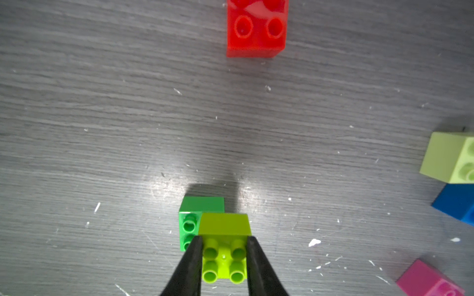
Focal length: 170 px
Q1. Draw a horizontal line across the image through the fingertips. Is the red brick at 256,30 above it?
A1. yes

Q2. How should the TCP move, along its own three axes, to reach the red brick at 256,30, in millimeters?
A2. right by 14 millimeters / up by 101 millimeters / forward by 42 millimeters

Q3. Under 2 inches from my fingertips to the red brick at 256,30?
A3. no

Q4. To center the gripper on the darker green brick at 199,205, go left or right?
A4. left

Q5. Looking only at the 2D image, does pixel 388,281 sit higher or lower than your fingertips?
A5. lower

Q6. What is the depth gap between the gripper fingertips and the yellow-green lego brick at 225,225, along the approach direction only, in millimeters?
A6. 8 millimeters

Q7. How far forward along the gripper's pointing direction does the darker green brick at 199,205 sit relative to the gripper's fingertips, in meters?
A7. 0.029 meters

